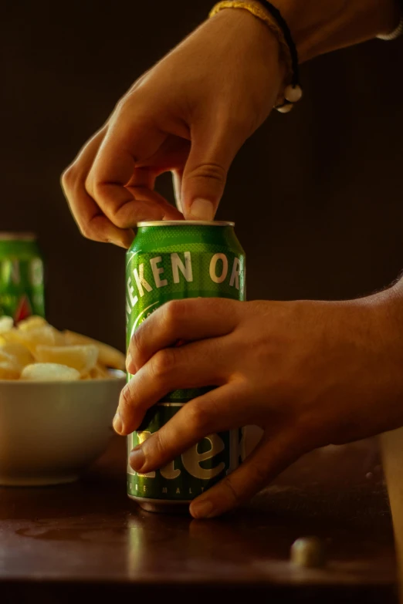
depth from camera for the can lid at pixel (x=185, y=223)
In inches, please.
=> 27.1 inches.
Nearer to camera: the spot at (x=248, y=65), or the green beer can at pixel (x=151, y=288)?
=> The green beer can at pixel (x=151, y=288).
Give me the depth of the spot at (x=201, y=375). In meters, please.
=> 0.671 meters.
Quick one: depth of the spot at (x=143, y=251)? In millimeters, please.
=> 696 millimeters.
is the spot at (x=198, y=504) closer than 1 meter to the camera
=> Yes.
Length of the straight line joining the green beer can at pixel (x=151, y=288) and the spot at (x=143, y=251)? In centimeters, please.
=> 2.2 centimeters.
